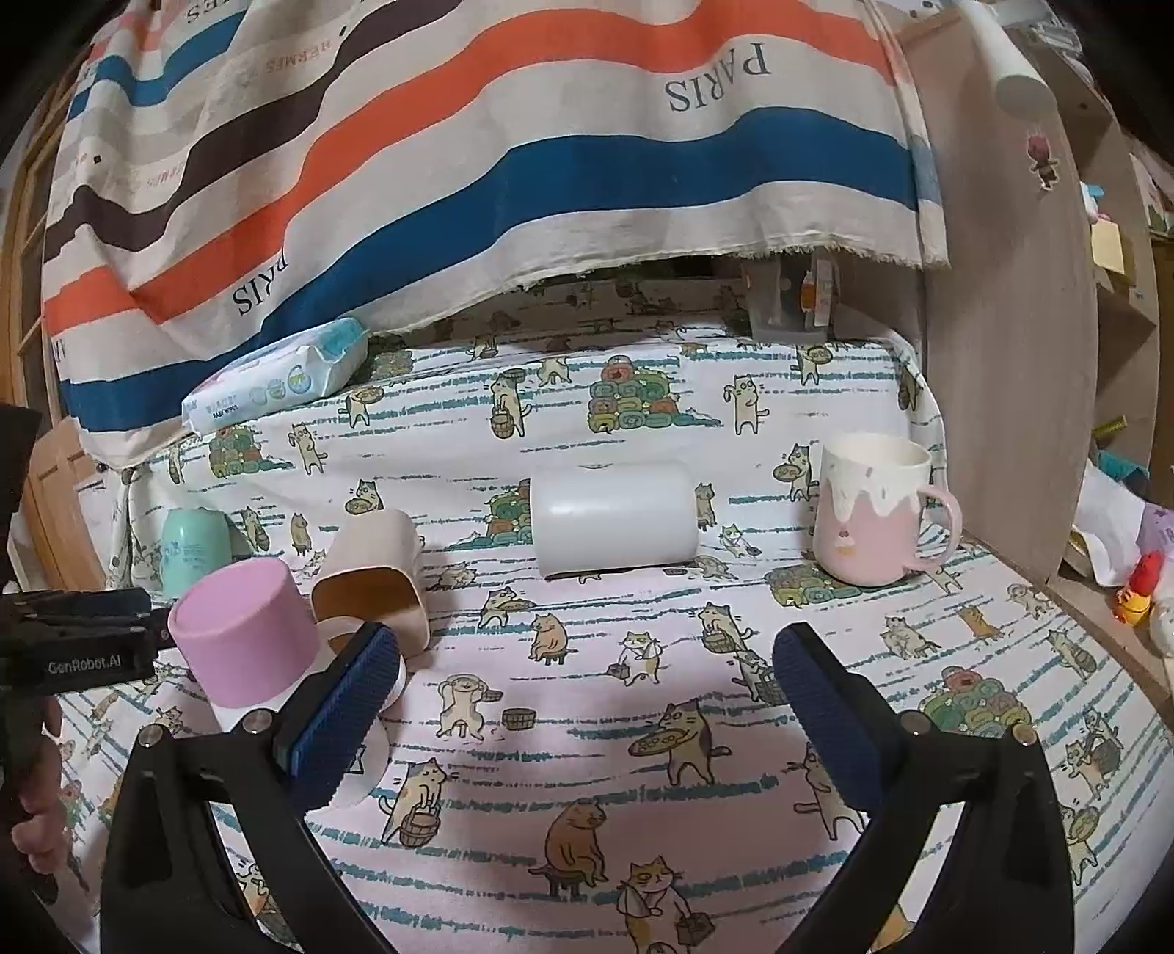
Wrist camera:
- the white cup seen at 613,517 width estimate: 2.9 inches
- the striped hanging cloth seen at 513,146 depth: 10.1 inches
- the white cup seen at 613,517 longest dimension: 4.3 inches
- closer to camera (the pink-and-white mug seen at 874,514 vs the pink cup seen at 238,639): the pink cup
